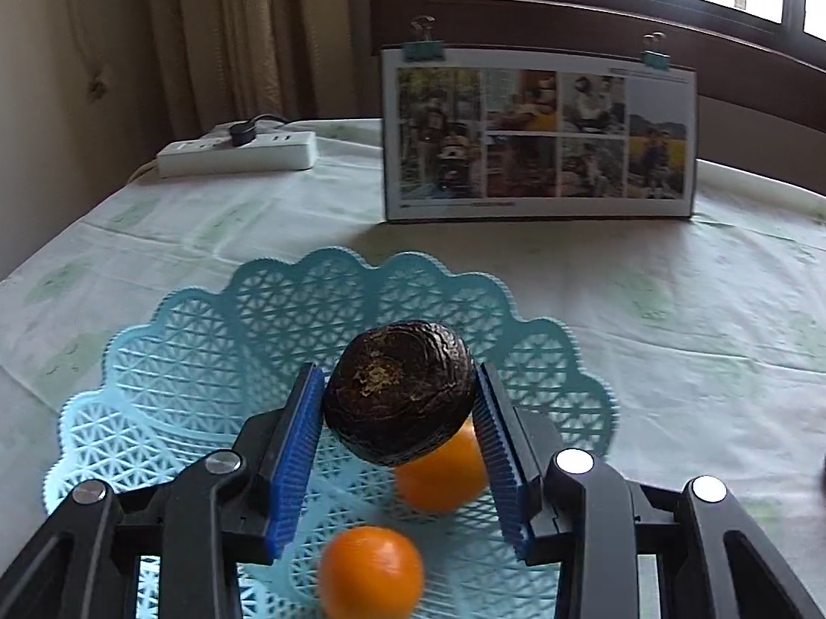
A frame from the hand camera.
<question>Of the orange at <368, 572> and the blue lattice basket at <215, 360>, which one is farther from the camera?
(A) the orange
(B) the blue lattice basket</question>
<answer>B</answer>
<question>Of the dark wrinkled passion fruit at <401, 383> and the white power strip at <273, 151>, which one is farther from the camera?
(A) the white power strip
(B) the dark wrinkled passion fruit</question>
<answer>A</answer>
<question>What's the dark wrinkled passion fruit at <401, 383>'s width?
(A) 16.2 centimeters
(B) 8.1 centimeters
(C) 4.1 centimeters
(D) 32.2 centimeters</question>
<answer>C</answer>
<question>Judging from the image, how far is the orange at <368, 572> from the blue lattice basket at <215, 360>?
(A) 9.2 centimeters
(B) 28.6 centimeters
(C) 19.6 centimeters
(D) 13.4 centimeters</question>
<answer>D</answer>
